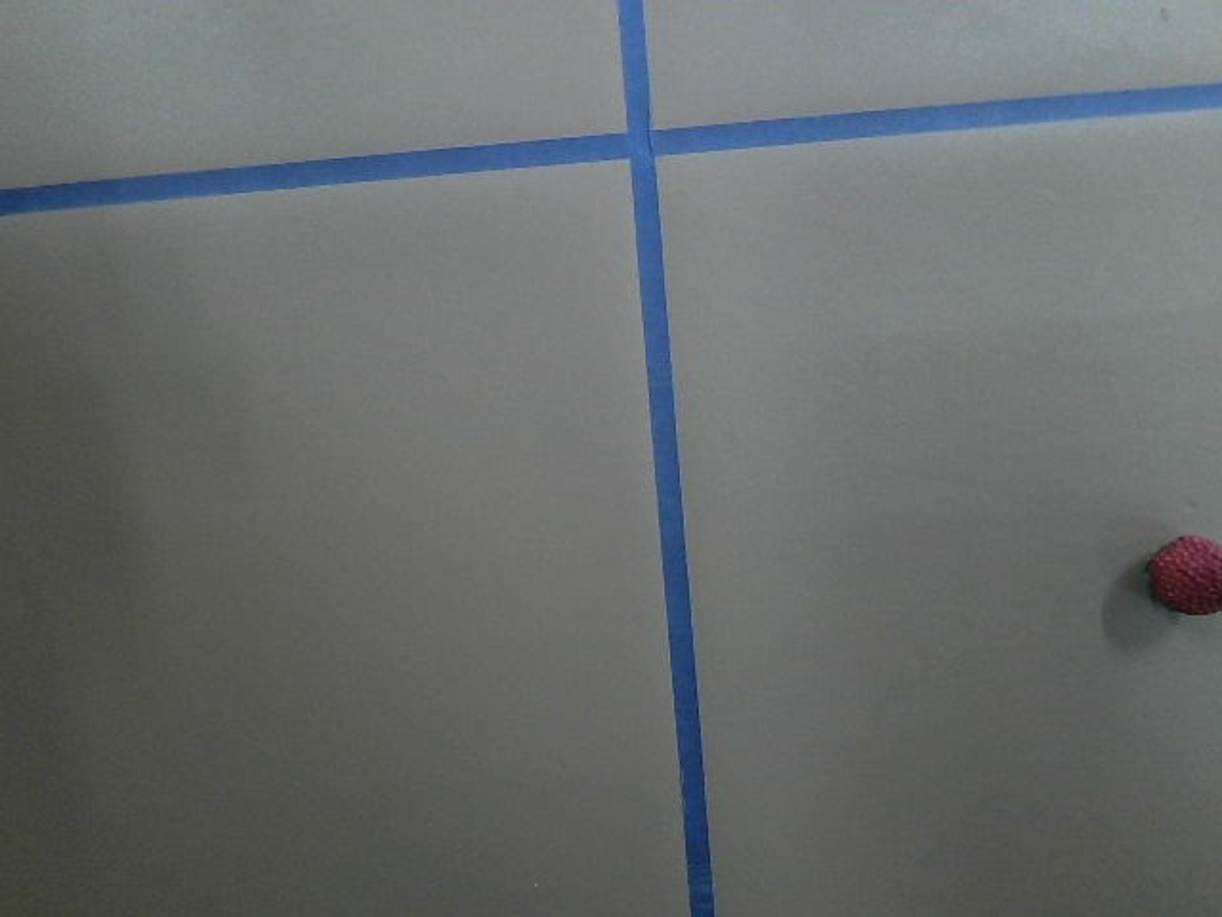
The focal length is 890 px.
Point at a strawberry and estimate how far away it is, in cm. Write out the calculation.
Pixel: (1186, 572)
Edge pixels: (1183, 535), (1183, 614)
Size in pixels = 614 - 535 = 79 px
True size: about 2.9 cm
Depth = focal length * true size / size in pixels = 890 * 2.9 / 79 = 32.7 cm
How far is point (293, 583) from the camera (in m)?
0.357
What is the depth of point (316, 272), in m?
0.349
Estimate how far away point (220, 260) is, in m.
0.349
